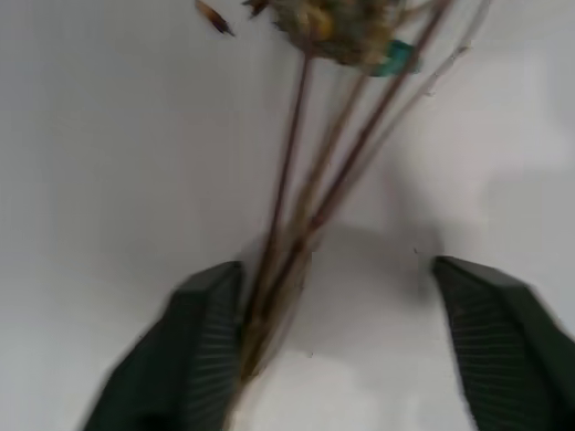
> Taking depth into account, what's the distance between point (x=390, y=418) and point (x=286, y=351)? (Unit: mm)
33 millimeters
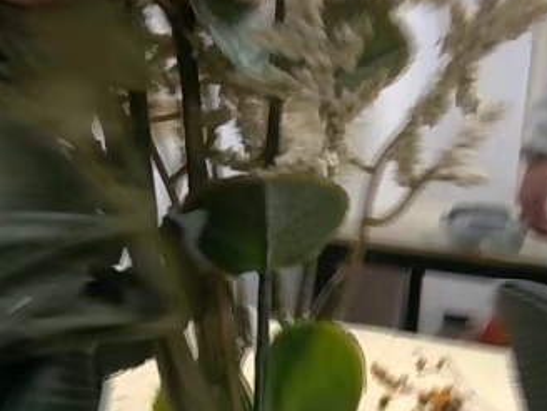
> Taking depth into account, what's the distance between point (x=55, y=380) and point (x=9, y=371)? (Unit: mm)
5 millimeters
